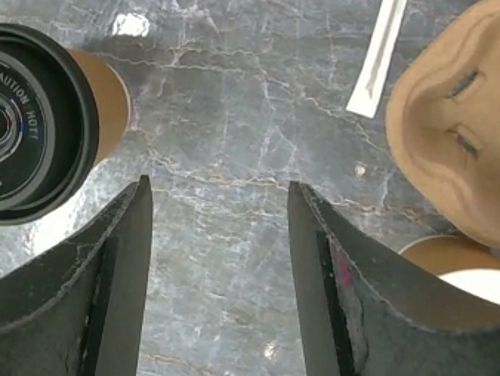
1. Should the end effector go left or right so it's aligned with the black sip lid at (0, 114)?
Left, I think.
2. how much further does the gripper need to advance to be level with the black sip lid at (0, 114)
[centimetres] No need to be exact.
7 cm forward.
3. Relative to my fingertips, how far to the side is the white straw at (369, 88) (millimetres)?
For the white straw at (369, 88): 79 mm right.
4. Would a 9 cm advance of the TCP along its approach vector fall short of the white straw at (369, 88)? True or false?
True
